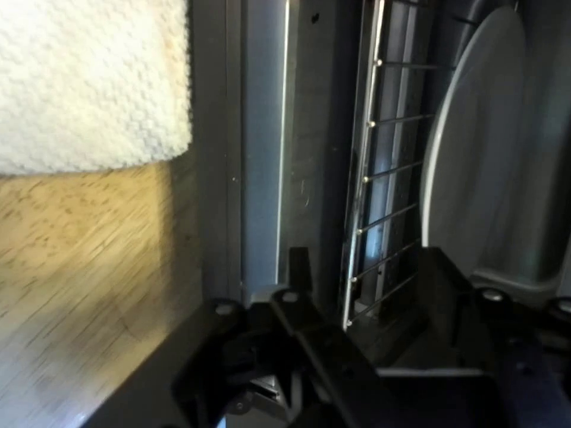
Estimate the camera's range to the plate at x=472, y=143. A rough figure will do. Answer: 26 cm
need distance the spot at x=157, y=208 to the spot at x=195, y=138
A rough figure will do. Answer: 4 cm
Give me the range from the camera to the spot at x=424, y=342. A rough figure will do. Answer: 29 cm
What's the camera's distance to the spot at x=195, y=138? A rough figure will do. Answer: 19 cm
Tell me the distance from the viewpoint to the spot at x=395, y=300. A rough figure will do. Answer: 33 cm
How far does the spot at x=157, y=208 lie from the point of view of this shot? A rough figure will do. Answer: 21 cm
